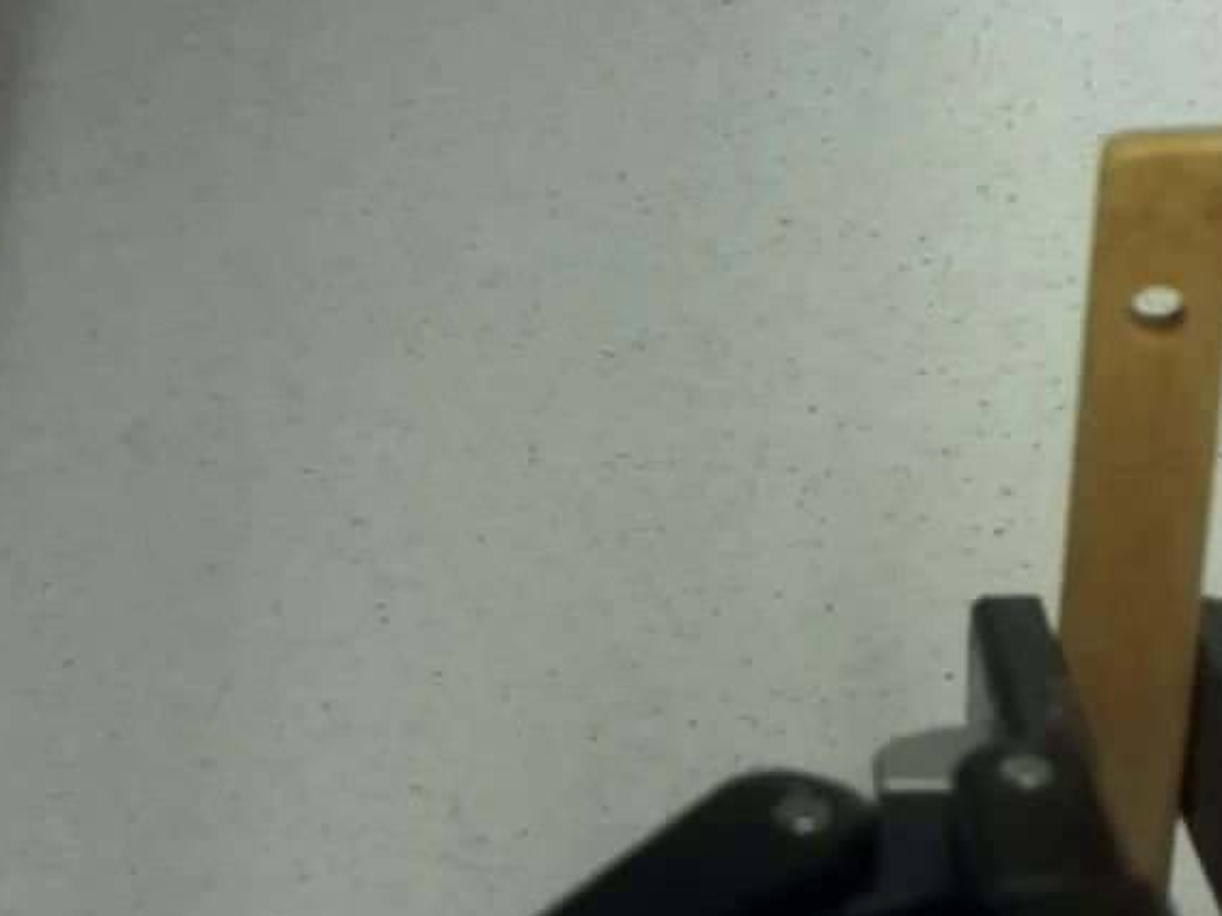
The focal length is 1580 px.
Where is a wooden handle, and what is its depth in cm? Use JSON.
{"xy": [1162, 223], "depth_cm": 14.0}
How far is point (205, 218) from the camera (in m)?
0.498
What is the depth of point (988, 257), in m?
0.401
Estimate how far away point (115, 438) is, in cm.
48.5
